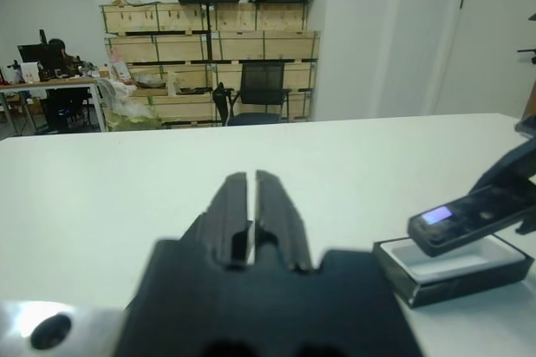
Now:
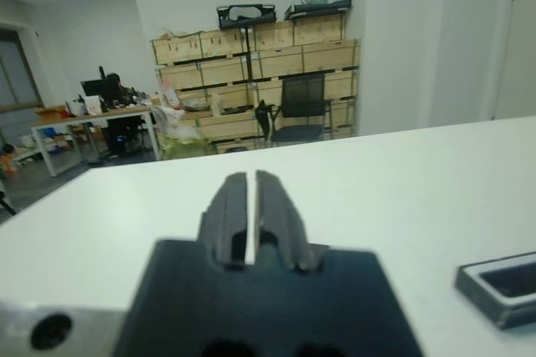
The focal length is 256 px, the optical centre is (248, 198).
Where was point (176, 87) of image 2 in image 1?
[128, 60]
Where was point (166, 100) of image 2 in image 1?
[116, 74]
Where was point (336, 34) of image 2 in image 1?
[298, 23]
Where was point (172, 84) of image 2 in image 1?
[123, 56]
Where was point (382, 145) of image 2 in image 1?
[327, 131]
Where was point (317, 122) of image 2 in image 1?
[275, 111]
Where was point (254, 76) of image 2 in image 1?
[214, 57]
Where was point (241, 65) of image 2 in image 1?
[201, 44]
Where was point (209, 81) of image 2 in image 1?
[165, 56]
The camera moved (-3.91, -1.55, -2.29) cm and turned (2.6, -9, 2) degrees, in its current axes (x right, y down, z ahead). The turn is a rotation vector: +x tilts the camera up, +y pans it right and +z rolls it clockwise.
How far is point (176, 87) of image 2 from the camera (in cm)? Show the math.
Match in image 1: (128, 60)
Lens distortion: small
With the camera's turn undone = (128, 60) rotated by (-2.6, 9, -2) degrees = (172, 85)
Shift in x = 172 − 176 = -4 px, too small to triangulate
Estimated depth ≈ 271.3 cm
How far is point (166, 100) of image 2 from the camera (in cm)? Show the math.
Match in image 1: (116, 74)
Lens distortion: small
With the camera's turn undone = (116, 74) rotated by (-2.6, 9, -2) degrees = (162, 99)
Shift in x = 162 − 166 = -4 px, too small to triangulate
Estimated depth ≈ 268.6 cm
